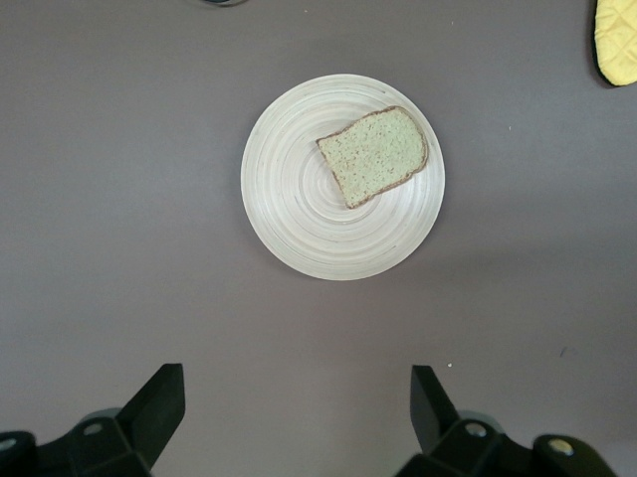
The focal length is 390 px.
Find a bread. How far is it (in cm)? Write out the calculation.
Pixel: (375, 154)
Edge pixels: (333, 175), (421, 131)
Size in the image = √((421 − 333)² + (175 − 131)²) = 98 px
Real size ≈ 14.1 cm
Distance = focal length × real size ÷ size in the image = 390 × 14.1 ÷ 98 = 56.1 cm
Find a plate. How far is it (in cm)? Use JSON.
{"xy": [299, 209], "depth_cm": 60.5}
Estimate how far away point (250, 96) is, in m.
0.597
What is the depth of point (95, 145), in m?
0.610
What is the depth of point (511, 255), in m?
0.616
